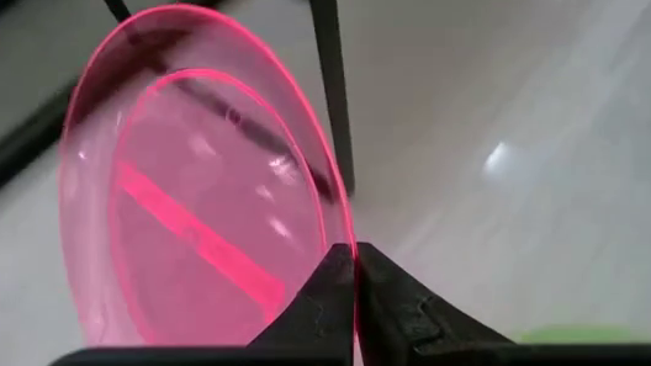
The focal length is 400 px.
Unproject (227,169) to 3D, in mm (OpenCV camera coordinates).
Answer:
(-36, -5, 145)

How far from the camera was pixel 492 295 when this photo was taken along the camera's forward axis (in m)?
0.221

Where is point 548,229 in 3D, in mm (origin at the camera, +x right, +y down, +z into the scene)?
(130, 28, 235)

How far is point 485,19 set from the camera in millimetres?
319

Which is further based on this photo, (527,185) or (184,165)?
(527,185)

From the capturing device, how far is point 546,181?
0.249 metres

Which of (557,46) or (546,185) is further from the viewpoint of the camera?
(557,46)

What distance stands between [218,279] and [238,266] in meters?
0.010

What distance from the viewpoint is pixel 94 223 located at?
0.569 ft

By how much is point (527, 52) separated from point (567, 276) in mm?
168

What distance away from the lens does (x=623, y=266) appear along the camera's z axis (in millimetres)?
220

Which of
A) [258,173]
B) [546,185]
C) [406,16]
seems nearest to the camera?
[258,173]

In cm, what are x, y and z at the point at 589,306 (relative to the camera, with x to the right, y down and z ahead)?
(14.1, 6.6, 21.2)

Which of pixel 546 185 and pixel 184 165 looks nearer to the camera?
pixel 184 165

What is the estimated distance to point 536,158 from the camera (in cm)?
25.7

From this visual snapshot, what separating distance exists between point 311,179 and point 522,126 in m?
0.196

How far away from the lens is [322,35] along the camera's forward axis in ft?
0.483

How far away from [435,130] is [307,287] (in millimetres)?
222

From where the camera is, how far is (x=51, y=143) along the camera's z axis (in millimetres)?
312

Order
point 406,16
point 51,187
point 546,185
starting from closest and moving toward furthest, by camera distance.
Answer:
point 546,185 < point 51,187 < point 406,16

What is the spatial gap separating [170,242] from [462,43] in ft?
0.859

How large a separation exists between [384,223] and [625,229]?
0.137 meters

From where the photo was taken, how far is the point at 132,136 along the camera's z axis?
164 mm
